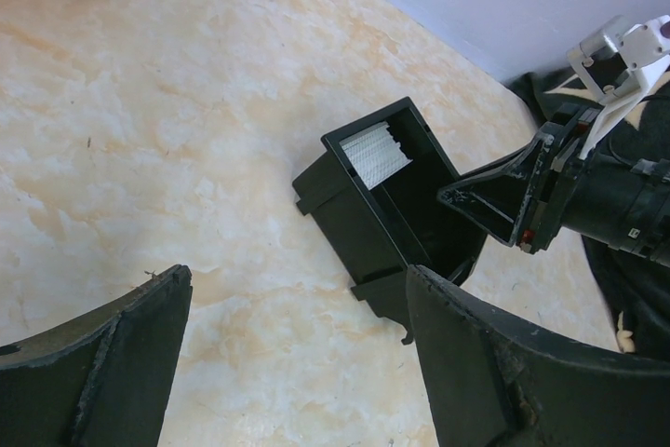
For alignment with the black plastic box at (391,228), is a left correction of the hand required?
nope
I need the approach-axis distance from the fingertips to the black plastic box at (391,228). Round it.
Something like 11 centimetres.
